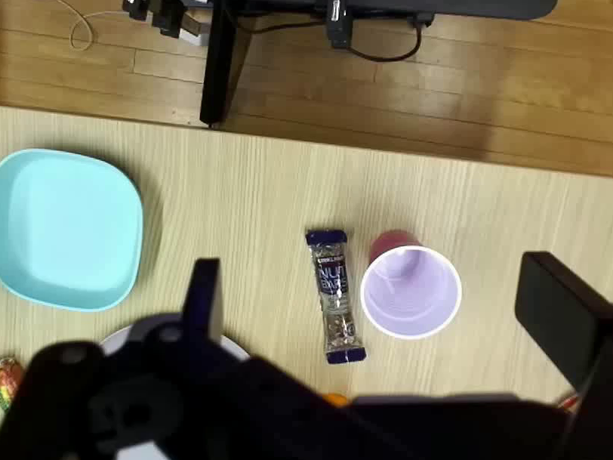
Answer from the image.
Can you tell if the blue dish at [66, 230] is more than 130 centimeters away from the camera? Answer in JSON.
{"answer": false}
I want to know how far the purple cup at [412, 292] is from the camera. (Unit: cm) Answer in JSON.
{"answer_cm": 60.3}
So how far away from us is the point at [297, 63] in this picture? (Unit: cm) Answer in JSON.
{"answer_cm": 135.9}
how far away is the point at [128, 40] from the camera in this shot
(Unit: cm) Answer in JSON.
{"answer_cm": 130.5}
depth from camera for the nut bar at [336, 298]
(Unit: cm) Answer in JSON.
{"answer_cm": 64.0}
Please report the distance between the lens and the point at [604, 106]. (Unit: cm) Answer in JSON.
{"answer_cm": 137.0}
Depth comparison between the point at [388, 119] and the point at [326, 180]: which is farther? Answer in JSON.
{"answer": "point at [388, 119]"}
